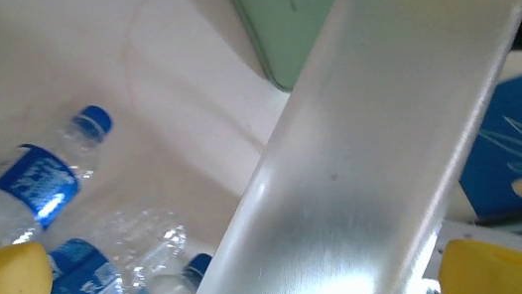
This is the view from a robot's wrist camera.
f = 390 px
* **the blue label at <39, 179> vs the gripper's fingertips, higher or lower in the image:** higher
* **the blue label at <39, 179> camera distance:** 0.264 metres
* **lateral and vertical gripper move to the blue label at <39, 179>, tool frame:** 0.137 metres left and 0.081 metres down
